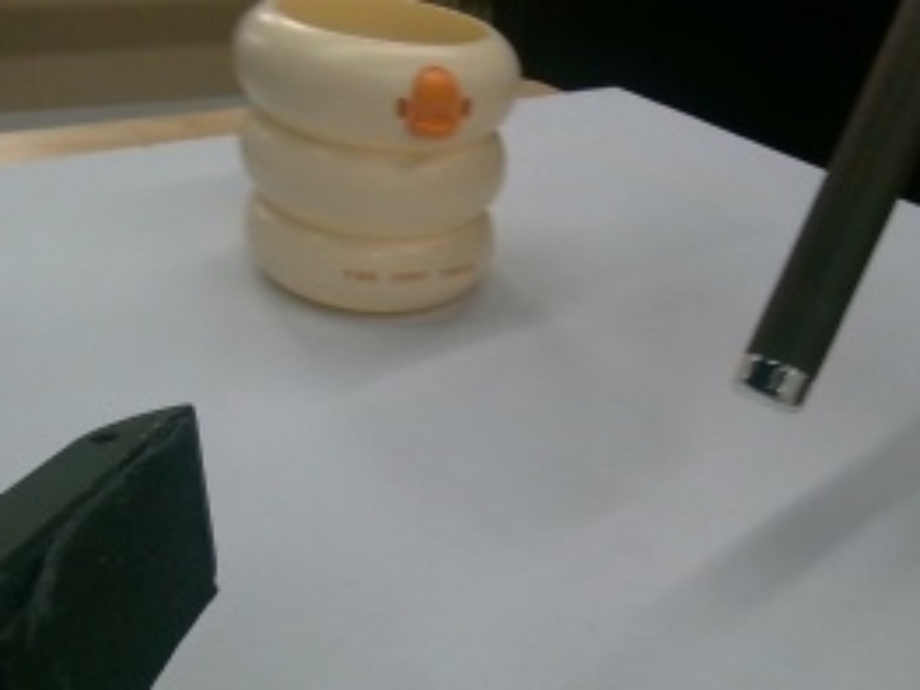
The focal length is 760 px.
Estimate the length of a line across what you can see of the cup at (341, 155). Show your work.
Actual size ~ 9.5 cm
Endpoints: (243, 155), (501, 155)
Size in the image = 501 - 243 = 258 px
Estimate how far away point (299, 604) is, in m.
0.192
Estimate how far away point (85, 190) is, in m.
0.355
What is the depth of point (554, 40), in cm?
85.0
